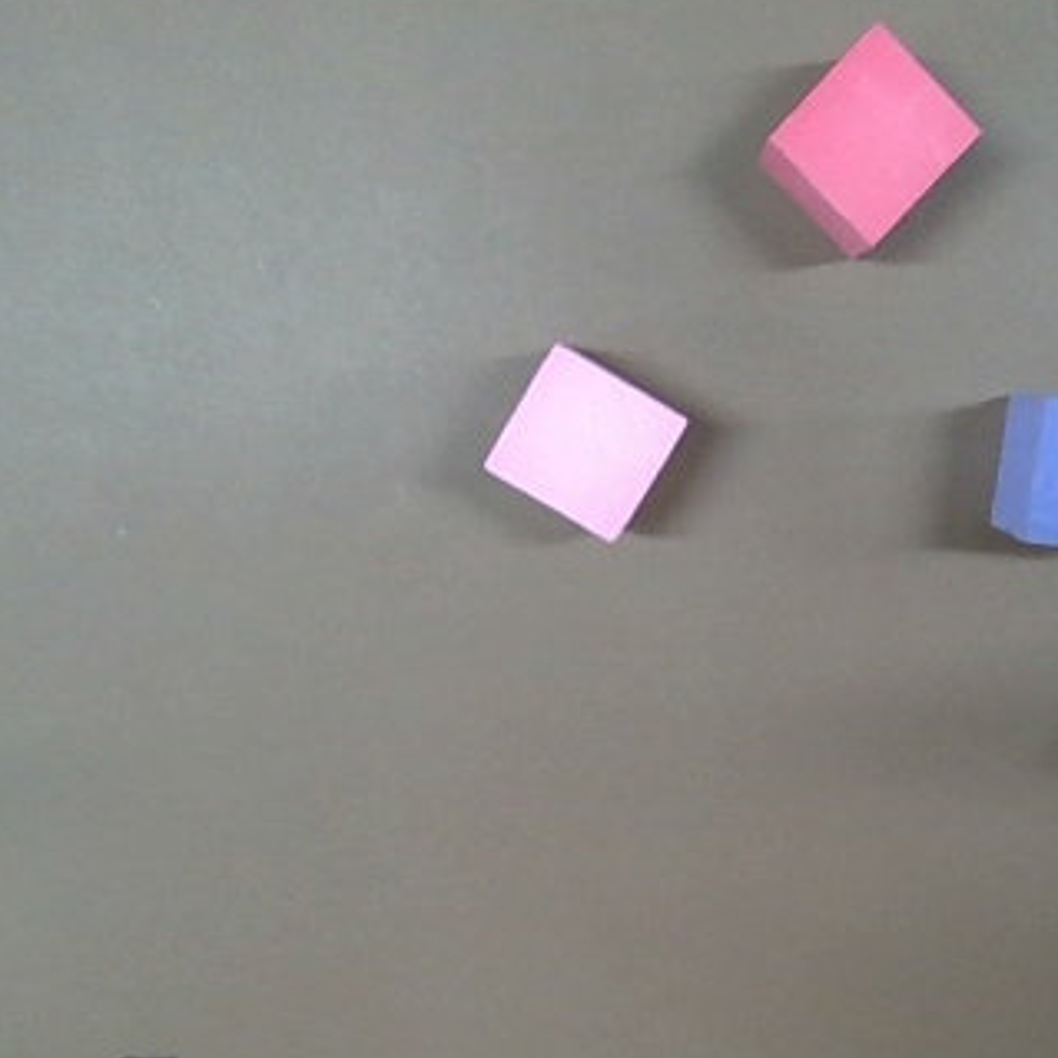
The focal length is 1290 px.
Query: How far should the jaws open to grab the pale pink cube near (585, 442)? Tell me briefly.
Result: Around 6.4 centimetres across.
Query: Let me know the depth of the pale pink cube near (585, 442). Tell me briefly.
Result: It's roughly 53.1 centimetres from the lens.
Query: How far off is the pink block near (873, 140) from whoever took this picture? Tell me briefly.
Result: About 50.3 centimetres.
